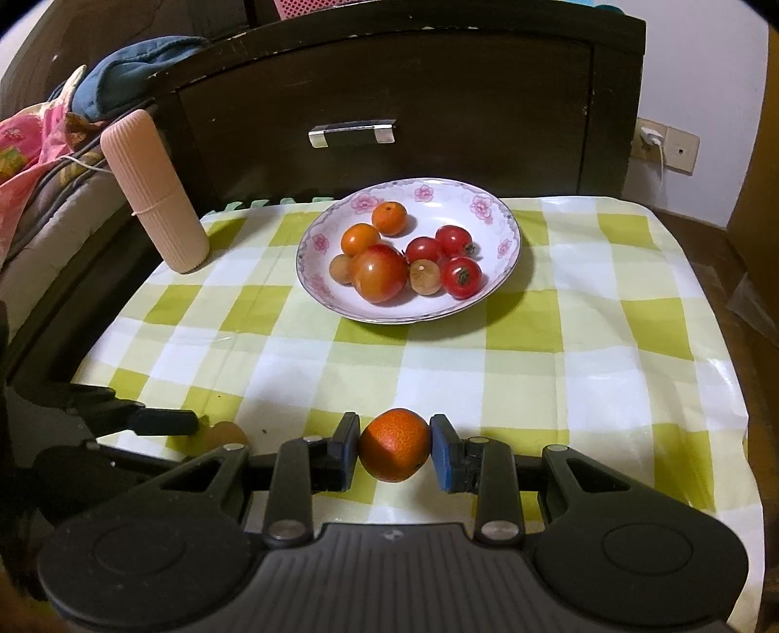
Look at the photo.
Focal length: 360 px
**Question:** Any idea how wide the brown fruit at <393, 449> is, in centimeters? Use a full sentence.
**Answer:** A grasp on the brown fruit at <393, 449> requires a jaw opening of about 3 cm.

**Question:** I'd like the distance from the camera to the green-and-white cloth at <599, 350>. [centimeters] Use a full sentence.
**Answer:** Looking through the camera, the green-and-white cloth at <599, 350> is about 23 cm away.

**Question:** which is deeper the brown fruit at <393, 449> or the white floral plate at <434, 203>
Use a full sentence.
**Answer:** Of the two, the brown fruit at <393, 449> and the white floral plate at <434, 203>, the farther is the white floral plate.

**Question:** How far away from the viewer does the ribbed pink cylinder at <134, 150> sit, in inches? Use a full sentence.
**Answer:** From the lens, the ribbed pink cylinder at <134, 150> is about 9 in away.

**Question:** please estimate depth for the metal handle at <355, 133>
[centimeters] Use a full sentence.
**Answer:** The metal handle at <355, 133> sits 32 cm from the camera.

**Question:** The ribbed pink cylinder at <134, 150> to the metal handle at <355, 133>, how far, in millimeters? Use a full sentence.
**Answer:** The 3D distance between the ribbed pink cylinder at <134, 150> and the metal handle at <355, 133> comes to 221 mm.

